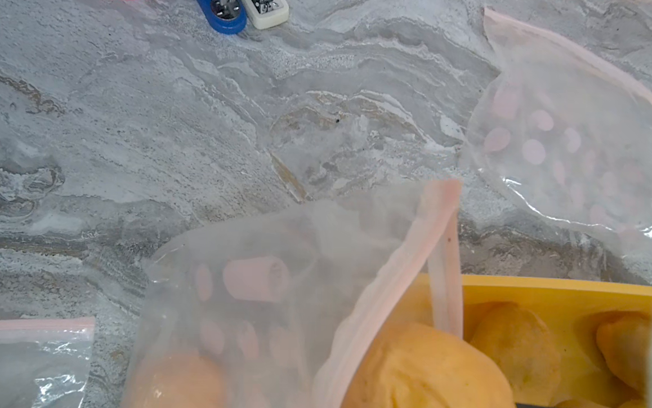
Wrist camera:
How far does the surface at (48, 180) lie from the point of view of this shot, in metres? 0.30m
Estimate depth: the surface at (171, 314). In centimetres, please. 27cm
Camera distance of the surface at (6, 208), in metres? 0.28m
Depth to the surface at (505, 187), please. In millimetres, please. 386mm
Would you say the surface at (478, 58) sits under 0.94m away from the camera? yes
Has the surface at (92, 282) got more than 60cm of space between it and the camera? no
